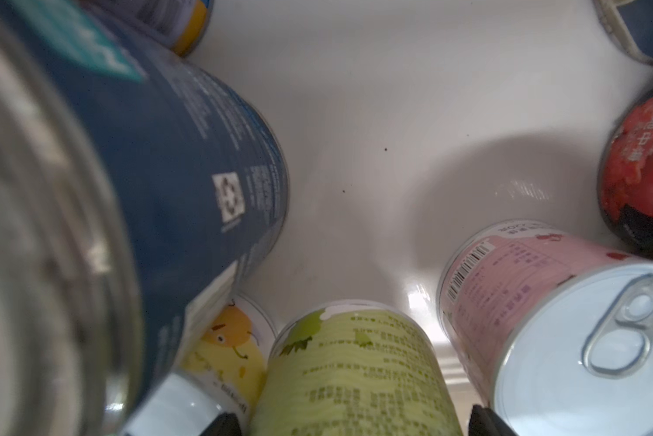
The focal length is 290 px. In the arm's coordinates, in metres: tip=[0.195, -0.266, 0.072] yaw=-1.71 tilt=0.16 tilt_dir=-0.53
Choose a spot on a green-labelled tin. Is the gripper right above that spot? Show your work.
Green-labelled tin: pixel (348, 374)
Where the gripper would land: (347, 325)
Offset right in the picture ≈ -0.002 m
Offset up in the picture ≈ 0.028 m (as if seen from straight overhead; perspective puts the point's pixel below the landing spot)
Picture right, in the arm's axes = (cos(yaw), sin(yaw)) = (cos(-1.71), sin(-1.71)) = (-0.139, -0.990)
Picture up, in the arm's axes = (-sin(yaw), cos(yaw)) = (0.990, -0.139)
Move = offset right × picture right + offset up × picture up = -0.002 × (-0.139, -0.990) + 0.028 × (0.990, -0.139) = (0.028, -0.002) m
Goal = tip + move = (0.195, -0.266) + (0.028, -0.002) = (0.223, -0.268) m
Length of the move = √(0.028² + (-0.002)²) = 0.028 m
Lined up (within 0.02 m)? 0.028 ≥ 0.02, so no
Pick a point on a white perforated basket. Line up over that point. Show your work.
White perforated basket: pixel (371, 77)
Where the gripper would land: (347, 325)
Offset right in the picture ≈ 0.010 m
Offset up in the picture ≈ 0.105 m
Picture right, in the arm's axes = (cos(yaw), sin(yaw)) = (cos(-1.71), sin(-1.71)) = (-0.139, -0.990)
Picture up, in the arm's axes = (-sin(yaw), cos(yaw)) = (0.990, -0.139)
Move = offset right × picture right + offset up × picture up = 0.010 × (-0.139, -0.990) + 0.105 × (0.990, -0.139) = (0.103, -0.024) m
Goal = tip + move = (0.195, -0.266) + (0.103, -0.024) = (0.298, -0.290) m
Length of the move = √(0.103² + (-0.024)²) = 0.106 m
Already lined up (within 0.02 m)? 0.106 ≥ 0.02, so no
